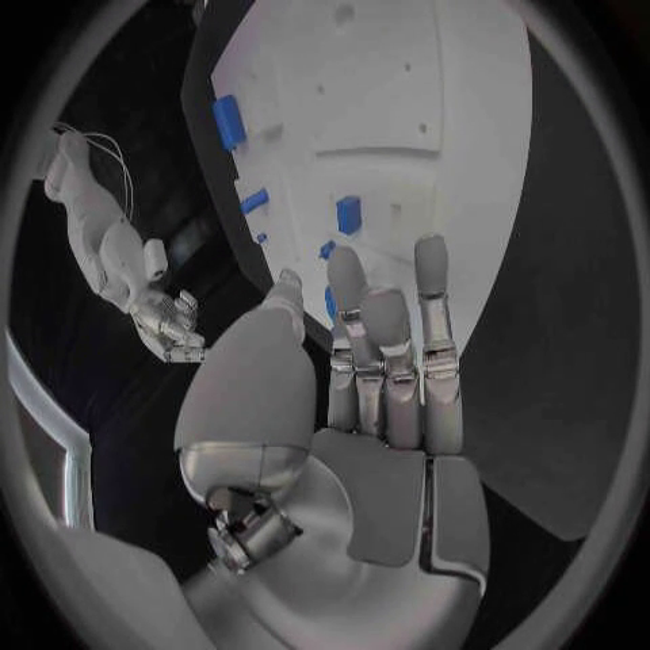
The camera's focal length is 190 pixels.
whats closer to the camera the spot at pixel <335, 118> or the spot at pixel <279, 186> the spot at pixel <335, 118>
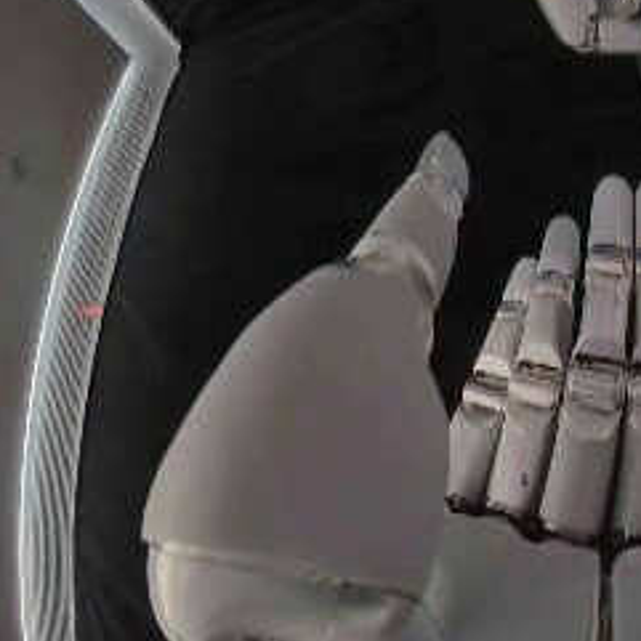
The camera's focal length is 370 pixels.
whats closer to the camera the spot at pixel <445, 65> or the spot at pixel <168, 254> the spot at pixel <445, 65>
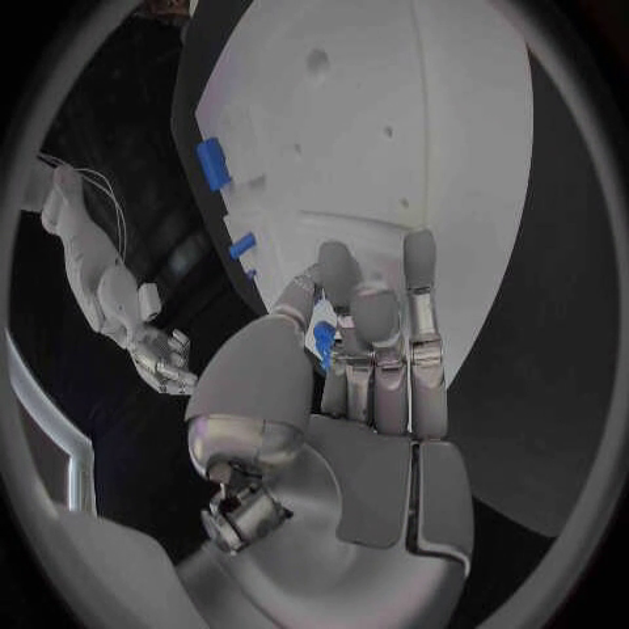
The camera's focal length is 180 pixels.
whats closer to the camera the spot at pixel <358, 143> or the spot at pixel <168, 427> the spot at pixel <358, 143>
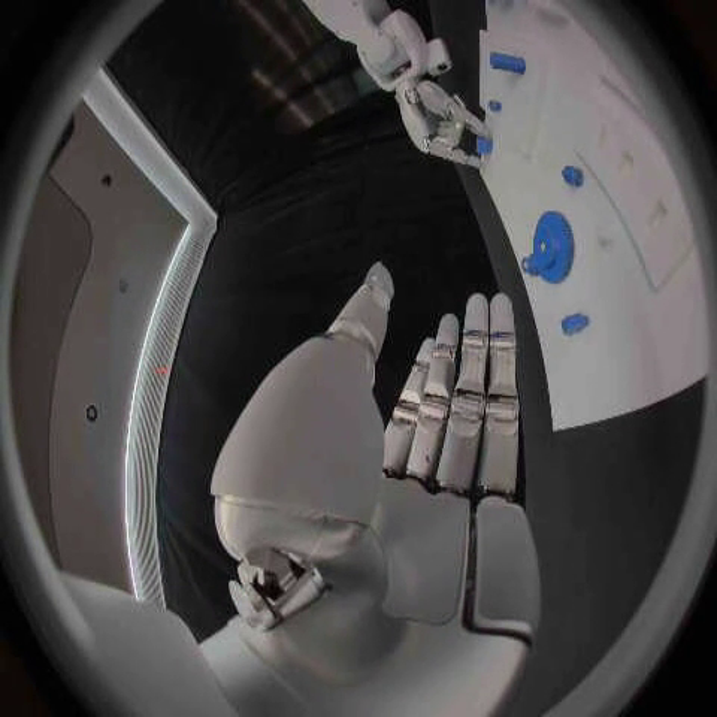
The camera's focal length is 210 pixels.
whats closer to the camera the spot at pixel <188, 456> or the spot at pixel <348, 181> the spot at pixel <188, 456>
